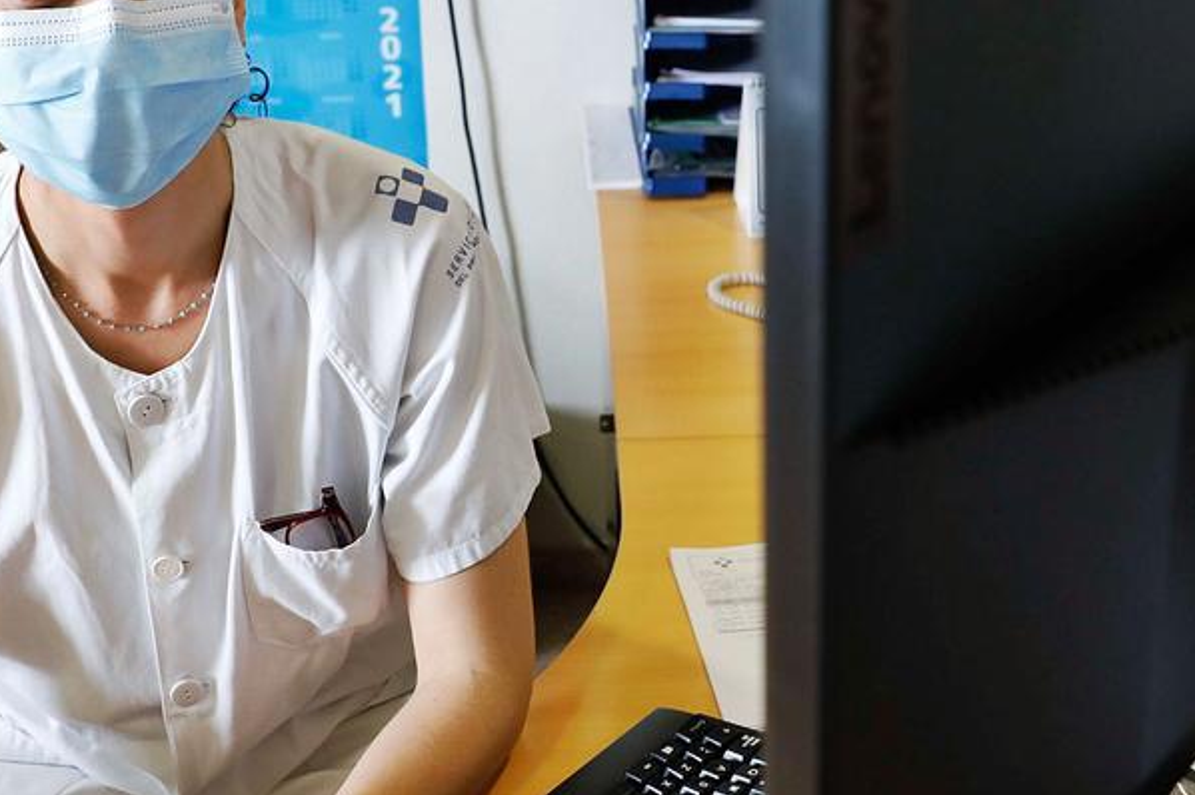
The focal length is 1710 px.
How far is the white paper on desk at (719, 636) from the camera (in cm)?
124.9
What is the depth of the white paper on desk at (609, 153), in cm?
241.8
